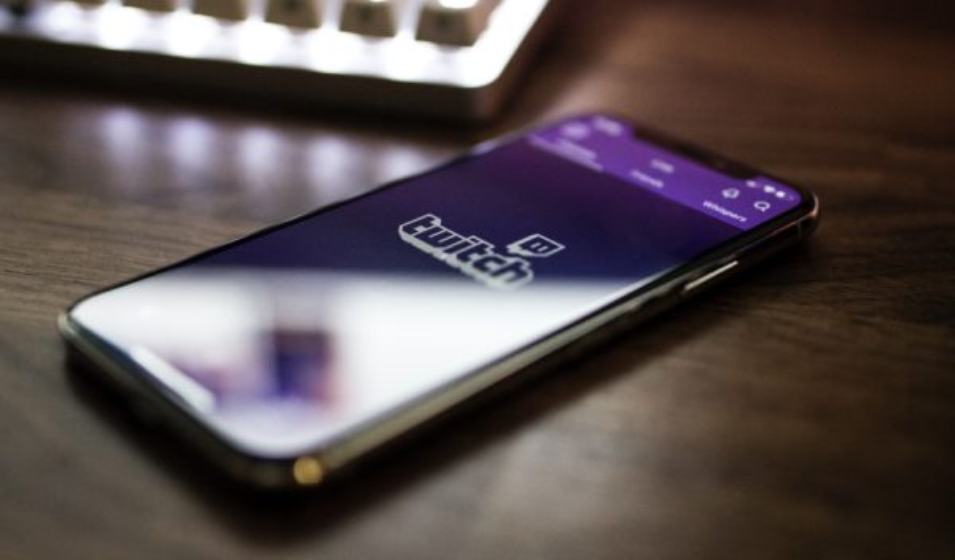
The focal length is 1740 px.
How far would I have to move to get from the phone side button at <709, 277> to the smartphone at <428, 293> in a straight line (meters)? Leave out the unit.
0.058

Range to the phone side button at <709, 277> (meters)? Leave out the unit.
0.352

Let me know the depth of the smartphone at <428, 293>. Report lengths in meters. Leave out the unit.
0.339

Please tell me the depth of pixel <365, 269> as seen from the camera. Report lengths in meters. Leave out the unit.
0.347

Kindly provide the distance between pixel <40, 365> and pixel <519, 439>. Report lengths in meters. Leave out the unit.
0.092

